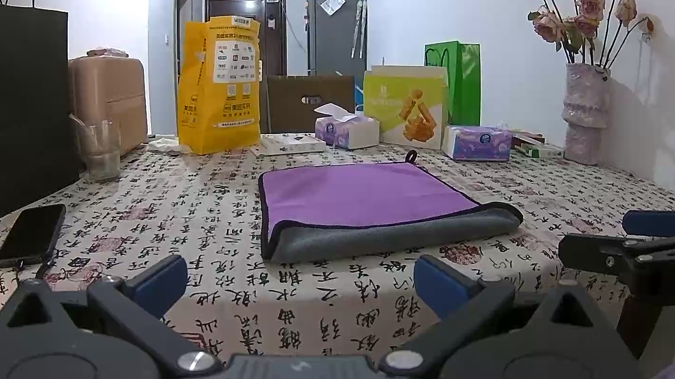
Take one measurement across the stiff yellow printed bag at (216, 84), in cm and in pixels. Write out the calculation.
True size ≈ 19.3 cm
Opposite edges: (179, 84), (260, 85)
Size in pixels = √((260 − 179)² + (85 − 84)²) = 81 px
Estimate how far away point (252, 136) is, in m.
0.853
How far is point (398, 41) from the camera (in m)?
2.381
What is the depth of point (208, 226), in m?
0.398
